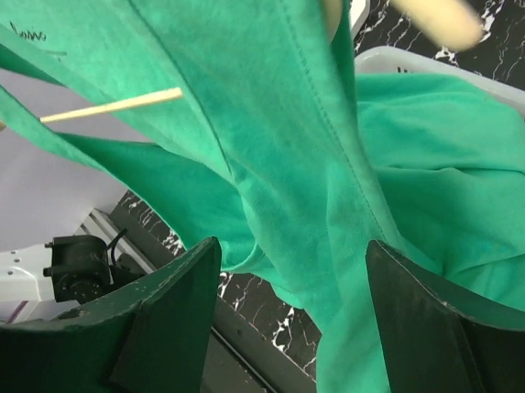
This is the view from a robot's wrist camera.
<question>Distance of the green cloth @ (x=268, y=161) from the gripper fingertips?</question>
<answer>0.037 meters.</answer>
